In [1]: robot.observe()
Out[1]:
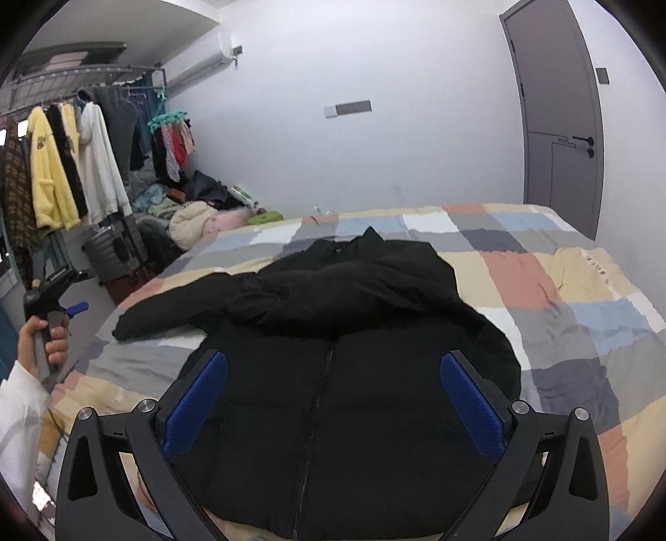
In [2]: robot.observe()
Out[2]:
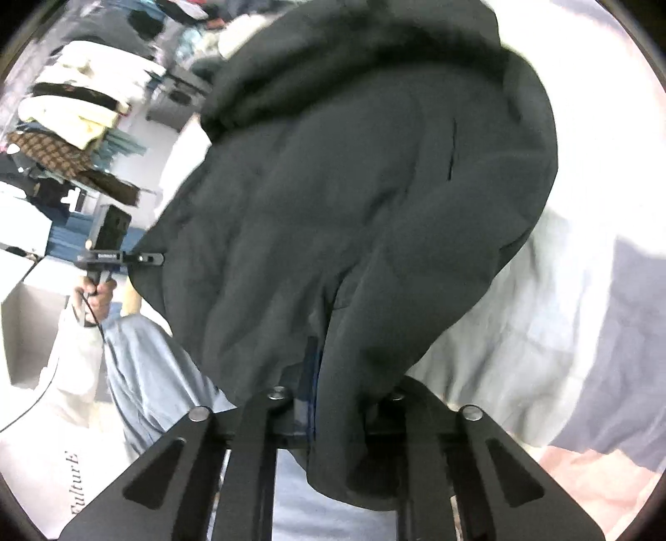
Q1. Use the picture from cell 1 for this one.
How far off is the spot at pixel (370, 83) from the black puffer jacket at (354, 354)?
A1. around 73.7 inches

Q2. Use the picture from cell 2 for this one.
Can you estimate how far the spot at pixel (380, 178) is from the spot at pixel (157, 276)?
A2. around 12.0 inches

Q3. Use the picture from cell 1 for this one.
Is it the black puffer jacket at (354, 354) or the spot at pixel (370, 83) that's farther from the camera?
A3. the spot at pixel (370, 83)

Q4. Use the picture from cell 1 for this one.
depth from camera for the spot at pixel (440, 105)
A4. around 56.2 inches

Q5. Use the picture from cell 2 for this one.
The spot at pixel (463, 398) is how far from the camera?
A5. around 5.2 inches

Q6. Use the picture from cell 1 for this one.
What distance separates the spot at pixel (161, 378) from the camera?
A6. around 16.8 inches

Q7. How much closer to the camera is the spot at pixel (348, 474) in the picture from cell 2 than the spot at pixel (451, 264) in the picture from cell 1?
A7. 21.2 inches

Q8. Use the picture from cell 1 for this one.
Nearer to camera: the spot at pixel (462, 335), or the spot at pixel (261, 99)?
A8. the spot at pixel (462, 335)

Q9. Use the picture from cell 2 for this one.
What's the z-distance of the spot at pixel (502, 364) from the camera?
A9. around 4.9 inches

